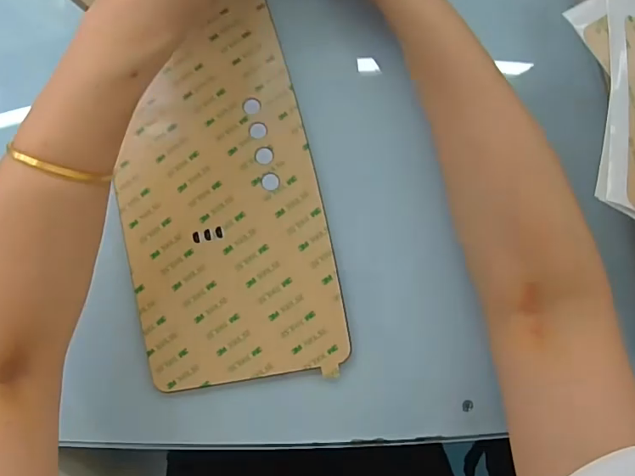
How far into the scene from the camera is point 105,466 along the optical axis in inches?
27.97

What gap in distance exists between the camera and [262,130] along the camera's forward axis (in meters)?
0.335

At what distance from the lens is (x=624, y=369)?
0.774 ft

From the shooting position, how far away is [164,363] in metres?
0.318

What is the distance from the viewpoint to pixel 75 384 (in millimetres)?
335

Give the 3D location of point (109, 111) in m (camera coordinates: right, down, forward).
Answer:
(-0.097, -0.065, 0.236)

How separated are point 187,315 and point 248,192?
8.8 cm

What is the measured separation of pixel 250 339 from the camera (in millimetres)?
321

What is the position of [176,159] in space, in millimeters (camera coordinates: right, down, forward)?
(-89, -53, 332)

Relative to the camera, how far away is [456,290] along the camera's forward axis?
0.334 m

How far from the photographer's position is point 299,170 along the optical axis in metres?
0.333

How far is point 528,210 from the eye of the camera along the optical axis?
0.271 m

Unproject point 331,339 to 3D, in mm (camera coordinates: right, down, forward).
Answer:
(10, 62, 322)
